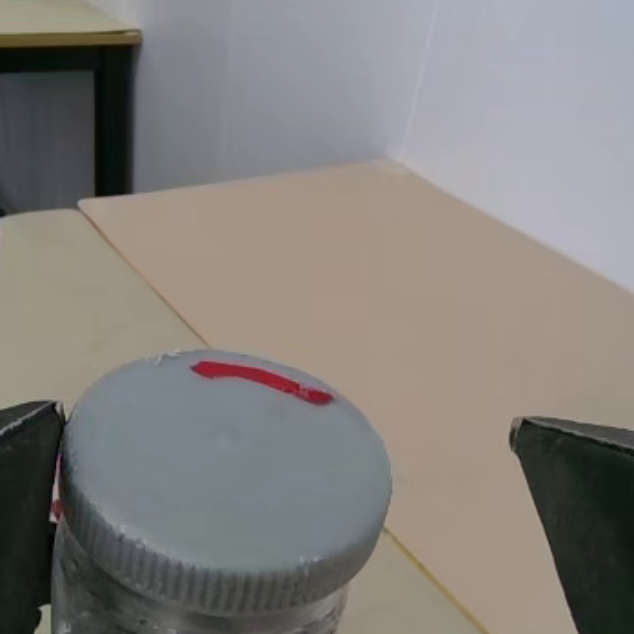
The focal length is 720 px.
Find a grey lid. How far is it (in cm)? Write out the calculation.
Position in the image: (229, 495)
Endpoints: (63, 443), (382, 523)
Span in pixels = √((382 - 63)² + (523 - 443)²) = 329 px
Actual span ≈ 4.0 cm
Depth = focal length · actual span / span in pixels = 720 · 4.0 / 329 = 8.8 cm
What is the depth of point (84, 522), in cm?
7.9
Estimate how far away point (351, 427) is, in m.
0.10
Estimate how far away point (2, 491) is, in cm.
7.4
